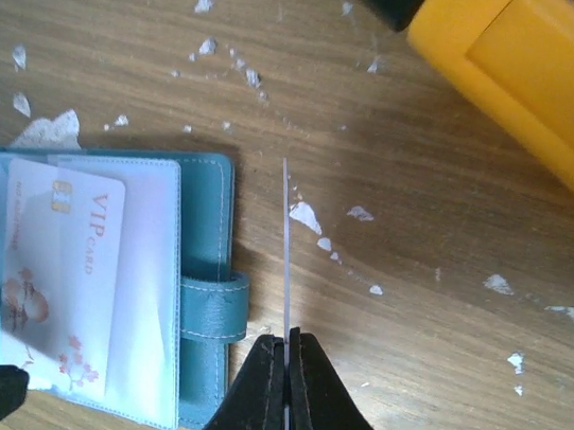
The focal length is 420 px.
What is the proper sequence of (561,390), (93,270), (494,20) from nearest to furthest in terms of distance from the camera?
(494,20) → (561,390) → (93,270)

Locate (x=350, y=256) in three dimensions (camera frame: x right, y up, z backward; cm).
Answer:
(2.2, -1.4, -14.3)

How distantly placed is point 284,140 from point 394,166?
3.8 centimetres

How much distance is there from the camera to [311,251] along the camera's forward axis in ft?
0.479

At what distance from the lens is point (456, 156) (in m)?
0.132

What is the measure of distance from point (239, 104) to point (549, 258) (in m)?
0.114

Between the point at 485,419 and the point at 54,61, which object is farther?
the point at 54,61

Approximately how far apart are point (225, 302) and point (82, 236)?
0.060 m

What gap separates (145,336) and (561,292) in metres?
0.140

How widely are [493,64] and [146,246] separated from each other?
0.118 metres

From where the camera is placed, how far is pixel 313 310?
0.485 ft

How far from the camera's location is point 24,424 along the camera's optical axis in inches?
7.21

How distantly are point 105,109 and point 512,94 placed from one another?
0.456 ft

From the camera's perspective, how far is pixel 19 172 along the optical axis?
0.518 feet

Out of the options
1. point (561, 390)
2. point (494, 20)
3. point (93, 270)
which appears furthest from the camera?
point (93, 270)

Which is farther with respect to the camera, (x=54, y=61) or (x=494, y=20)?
(x=54, y=61)

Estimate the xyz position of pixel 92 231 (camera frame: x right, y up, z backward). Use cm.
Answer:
(-7.1, -0.6, -15.0)

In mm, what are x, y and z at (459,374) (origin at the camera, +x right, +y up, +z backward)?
(58, -53, -138)

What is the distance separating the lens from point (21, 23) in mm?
165

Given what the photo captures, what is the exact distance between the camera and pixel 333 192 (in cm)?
14.2

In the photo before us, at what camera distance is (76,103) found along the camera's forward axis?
0.533 ft

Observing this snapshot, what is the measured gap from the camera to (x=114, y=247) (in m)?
0.149

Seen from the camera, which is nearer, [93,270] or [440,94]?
[440,94]
